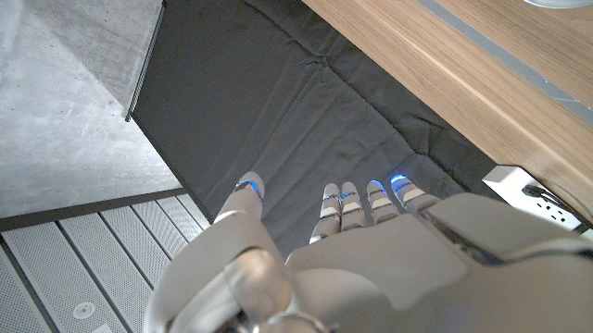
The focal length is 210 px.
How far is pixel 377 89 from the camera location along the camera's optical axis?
622 mm

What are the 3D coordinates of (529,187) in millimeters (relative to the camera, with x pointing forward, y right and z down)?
(409, 462, 20)

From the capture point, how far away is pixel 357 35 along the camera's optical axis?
488mm

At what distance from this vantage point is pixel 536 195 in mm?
398

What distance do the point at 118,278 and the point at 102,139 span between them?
0.680 meters

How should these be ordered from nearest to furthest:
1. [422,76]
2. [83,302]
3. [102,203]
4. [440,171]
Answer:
[422,76] < [440,171] < [83,302] < [102,203]

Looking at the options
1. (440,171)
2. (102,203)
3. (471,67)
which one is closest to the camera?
(471,67)

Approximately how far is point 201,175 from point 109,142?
23.67 inches

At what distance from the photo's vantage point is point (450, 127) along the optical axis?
0.580 metres

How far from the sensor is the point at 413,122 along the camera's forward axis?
2.005 feet

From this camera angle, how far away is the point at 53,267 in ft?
3.090

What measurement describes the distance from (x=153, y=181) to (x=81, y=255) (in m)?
0.605

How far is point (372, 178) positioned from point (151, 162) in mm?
1444

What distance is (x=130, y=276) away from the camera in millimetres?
1147

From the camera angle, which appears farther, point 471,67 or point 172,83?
point 172,83

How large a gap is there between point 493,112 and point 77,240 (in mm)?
1704

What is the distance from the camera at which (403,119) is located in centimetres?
61.8

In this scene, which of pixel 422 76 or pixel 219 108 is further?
pixel 219 108

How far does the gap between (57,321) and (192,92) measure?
1039mm

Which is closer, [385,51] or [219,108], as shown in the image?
[385,51]

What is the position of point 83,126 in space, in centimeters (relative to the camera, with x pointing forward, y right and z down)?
(93.5, -97.3, -21.1)

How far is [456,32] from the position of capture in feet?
0.894

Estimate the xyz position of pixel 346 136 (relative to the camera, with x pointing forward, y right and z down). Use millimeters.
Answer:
(681, 164, -123)
